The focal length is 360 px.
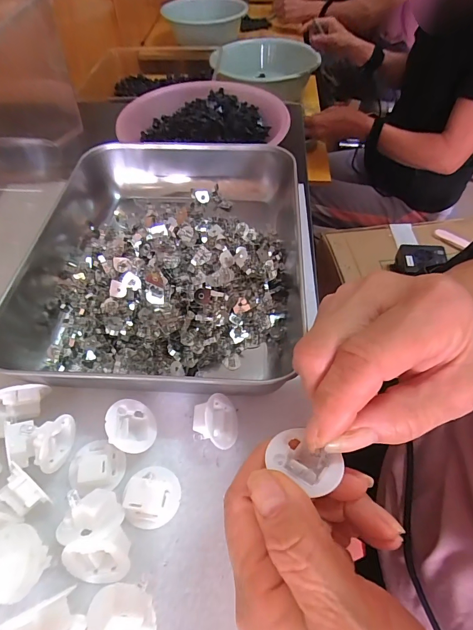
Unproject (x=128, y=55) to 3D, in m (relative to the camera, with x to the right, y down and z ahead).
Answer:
(-0.309, -0.735, 1.067)

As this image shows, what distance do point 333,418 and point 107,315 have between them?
186 mm

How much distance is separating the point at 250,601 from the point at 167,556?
7.9cm

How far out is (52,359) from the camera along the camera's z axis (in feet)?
0.842

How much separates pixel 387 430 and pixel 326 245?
0.651 m

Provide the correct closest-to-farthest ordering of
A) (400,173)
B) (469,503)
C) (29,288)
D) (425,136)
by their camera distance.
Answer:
(469,503) < (29,288) < (425,136) < (400,173)

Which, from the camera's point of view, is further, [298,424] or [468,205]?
[468,205]

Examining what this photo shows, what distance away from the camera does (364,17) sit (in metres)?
1.404

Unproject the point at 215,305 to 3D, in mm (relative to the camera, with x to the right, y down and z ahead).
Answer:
(-15, -6, 257)

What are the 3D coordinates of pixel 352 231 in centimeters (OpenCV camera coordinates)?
(24.9, -17.7, 77.5)

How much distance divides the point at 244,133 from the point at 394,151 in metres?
0.504

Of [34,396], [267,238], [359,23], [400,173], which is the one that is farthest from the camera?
[359,23]

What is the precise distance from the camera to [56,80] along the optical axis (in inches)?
19.42

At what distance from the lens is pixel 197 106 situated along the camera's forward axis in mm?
412

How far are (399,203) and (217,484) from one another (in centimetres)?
92.3

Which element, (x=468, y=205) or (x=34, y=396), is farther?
(x=468, y=205)

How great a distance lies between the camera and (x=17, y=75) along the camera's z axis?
0.484m

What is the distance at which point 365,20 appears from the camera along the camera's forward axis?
56.29 inches

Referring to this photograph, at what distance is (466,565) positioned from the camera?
23.4cm

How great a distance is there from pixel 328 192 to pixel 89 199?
28.82 inches

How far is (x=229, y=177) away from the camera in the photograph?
36.7 cm

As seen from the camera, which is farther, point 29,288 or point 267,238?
point 267,238

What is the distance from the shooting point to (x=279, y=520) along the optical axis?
0.411 feet
